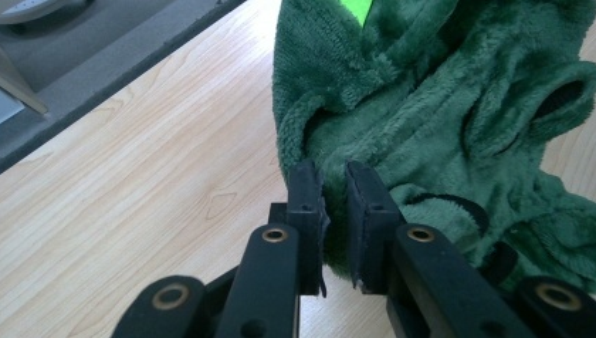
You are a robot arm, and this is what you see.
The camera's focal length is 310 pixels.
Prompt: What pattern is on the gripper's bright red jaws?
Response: The jaws are black, not bright red.

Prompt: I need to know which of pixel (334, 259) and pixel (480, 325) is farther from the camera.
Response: Pixel (334, 259).

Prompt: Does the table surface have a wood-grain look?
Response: Yes, the surface has a light wood-grain look.

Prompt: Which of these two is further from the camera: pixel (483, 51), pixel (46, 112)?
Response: Pixel (46, 112).

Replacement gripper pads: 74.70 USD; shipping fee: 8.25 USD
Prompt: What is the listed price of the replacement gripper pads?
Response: 74.70 USD

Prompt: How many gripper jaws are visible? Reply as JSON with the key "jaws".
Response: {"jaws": 2}

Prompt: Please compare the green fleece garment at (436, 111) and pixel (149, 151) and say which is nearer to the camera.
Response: The green fleece garment at (436, 111).

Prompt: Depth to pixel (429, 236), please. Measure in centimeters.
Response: 6.7 cm.

